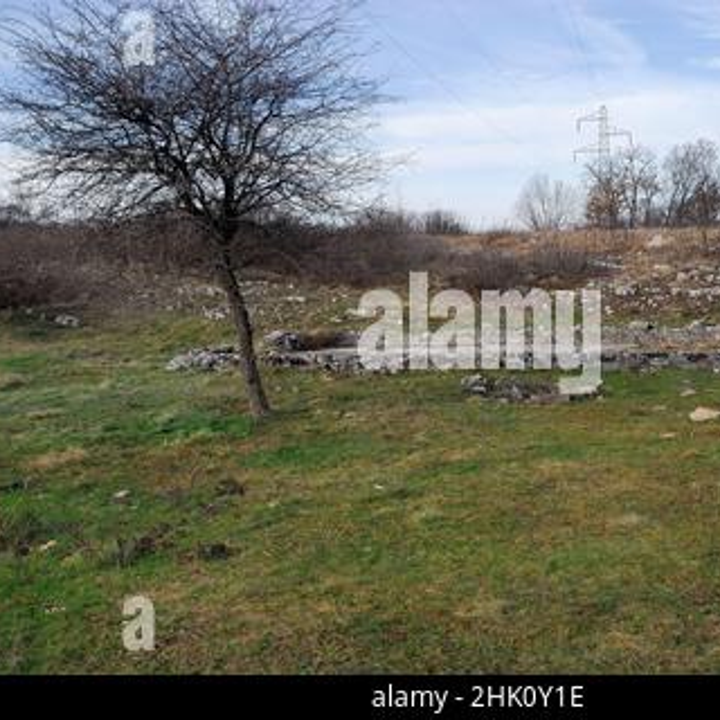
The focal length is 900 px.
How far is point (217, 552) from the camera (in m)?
7.494
